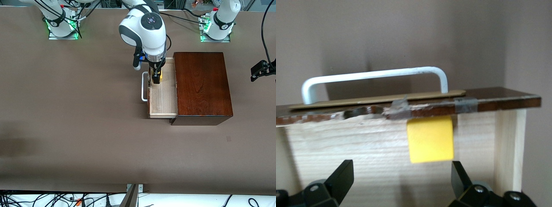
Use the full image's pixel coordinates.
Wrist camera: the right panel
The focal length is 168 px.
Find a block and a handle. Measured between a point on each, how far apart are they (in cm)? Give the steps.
Block: at (430, 140), depth ≈ 18.2 cm
Handle: at (375, 74), depth ≈ 18.0 cm
Difference across the image ≈ 9.3 cm
Depth difference = 18.2 - 18.0 = 0.2 cm
Distance = √(difference across the image² + depth difference²) = √(9.3² + 0.2²) = 9.3 cm
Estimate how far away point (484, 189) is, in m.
0.10
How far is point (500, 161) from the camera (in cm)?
22.8
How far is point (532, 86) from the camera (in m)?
0.32
